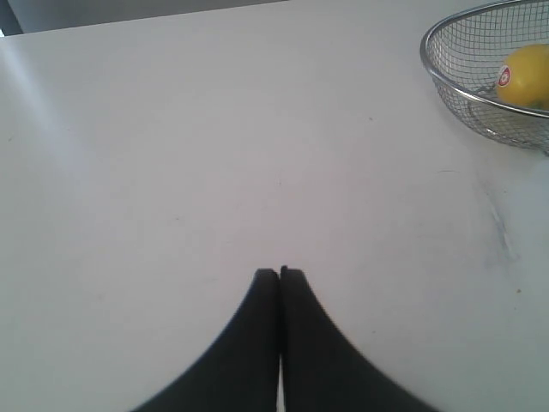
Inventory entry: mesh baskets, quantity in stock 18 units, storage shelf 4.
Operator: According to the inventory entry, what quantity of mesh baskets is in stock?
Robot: 18 units
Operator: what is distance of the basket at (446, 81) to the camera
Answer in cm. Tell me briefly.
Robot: Looks like 32.2 cm.
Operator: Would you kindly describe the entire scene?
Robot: A smooth, pale tabletop with a few faint marks fills most of the view. At the upper right, a metal mesh basket, partly cut off by the frame, contains a yellow fruit bearing a small sticker. The dark, pointed fingers of a gripper extend upward from the bottom edge.
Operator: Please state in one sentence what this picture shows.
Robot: The picture shows a mostly bare, light-coloured table with a wire basket containing a yellow fruit in the upper right corner and a black gripper in the foreground.
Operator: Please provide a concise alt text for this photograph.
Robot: A wire mesh basket holding a yellow fruit sits at the edge of view on a pale tabletop.
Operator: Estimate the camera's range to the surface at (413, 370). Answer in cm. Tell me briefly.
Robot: It's 22.7 cm away.
